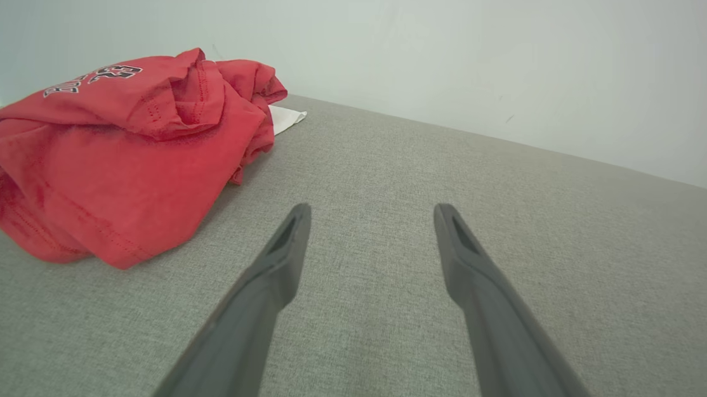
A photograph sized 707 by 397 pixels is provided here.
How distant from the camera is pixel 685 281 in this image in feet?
0.831

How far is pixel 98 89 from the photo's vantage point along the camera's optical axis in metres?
0.223

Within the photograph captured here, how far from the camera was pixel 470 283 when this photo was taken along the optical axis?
0.254 ft

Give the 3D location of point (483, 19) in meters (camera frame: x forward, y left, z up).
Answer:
(0.513, -0.223, 0.307)

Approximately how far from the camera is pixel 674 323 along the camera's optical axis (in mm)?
220

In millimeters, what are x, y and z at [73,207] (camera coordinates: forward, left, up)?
(201, 182, -6)

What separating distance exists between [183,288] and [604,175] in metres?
0.517

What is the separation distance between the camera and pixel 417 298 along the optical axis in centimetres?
21.7

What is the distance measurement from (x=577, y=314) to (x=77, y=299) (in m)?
0.350

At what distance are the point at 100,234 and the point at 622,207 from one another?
496mm

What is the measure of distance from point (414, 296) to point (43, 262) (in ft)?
0.864

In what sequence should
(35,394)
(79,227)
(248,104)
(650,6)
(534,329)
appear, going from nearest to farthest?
(534,329), (35,394), (79,227), (248,104), (650,6)

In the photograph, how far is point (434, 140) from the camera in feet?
1.353

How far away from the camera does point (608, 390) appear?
7.21 inches

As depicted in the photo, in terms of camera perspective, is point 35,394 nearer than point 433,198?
Yes

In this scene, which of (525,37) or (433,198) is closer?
(433,198)

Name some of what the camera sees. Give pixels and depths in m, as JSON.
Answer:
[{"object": "garment", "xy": [122, 153], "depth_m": 0.221}]

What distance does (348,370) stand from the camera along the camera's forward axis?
18.4 centimetres
